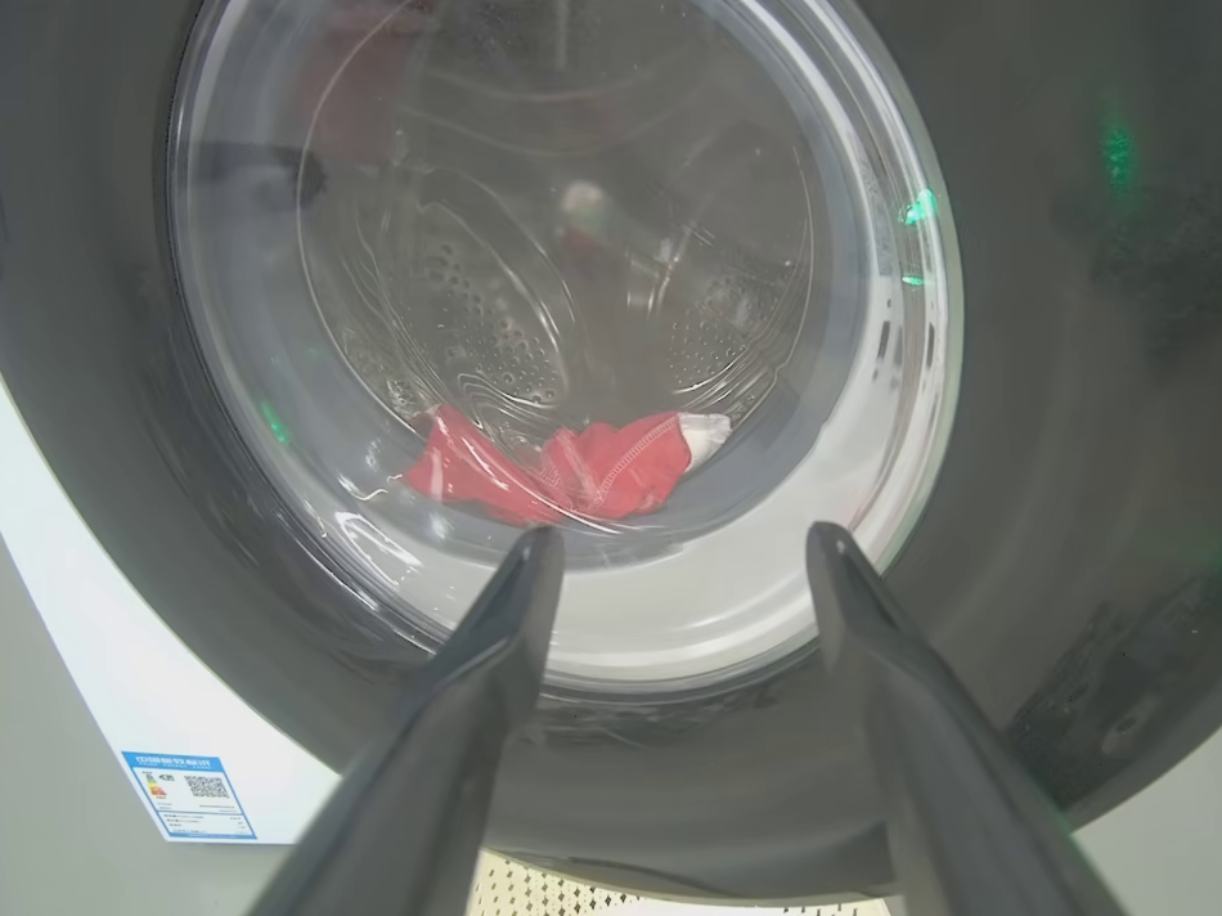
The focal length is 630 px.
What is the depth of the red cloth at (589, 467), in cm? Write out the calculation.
Physical span ≈ 16.6 cm
Endpoints: (416, 463), (686, 470)
Span in the image = √((686 − 416)² + (470 − 463)²) = 270 px
Depth = focal length × physical span ÷ span in the image = 630 × 16.6 ÷ 270 = 38.7 cm
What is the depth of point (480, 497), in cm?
38.2
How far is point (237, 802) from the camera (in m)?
0.456
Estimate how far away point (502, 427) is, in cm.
38.8
